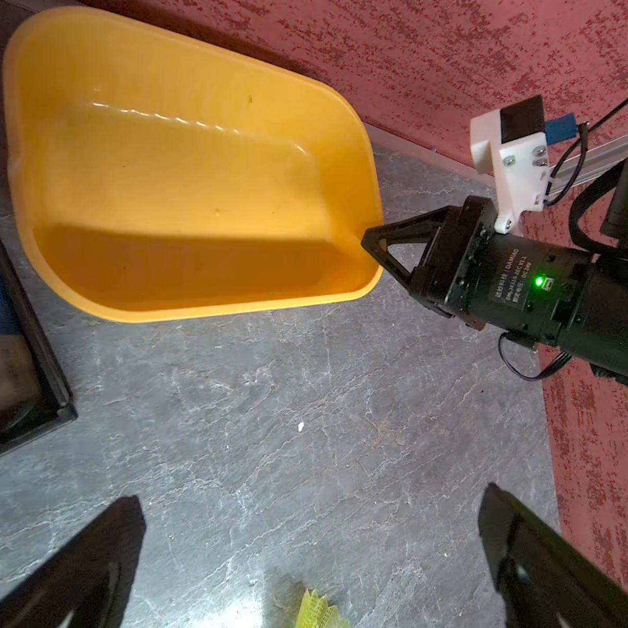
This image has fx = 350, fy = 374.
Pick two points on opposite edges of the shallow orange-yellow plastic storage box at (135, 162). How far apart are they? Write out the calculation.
Physical size: about 24.9 cm
Opposite edges: (9, 171), (369, 146)
Apparent size = sqrt((369 - 9)^2 + (171 - 146)^2) = 361 px
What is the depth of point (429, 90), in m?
0.394
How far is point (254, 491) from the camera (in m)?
0.276
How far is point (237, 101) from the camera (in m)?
0.277
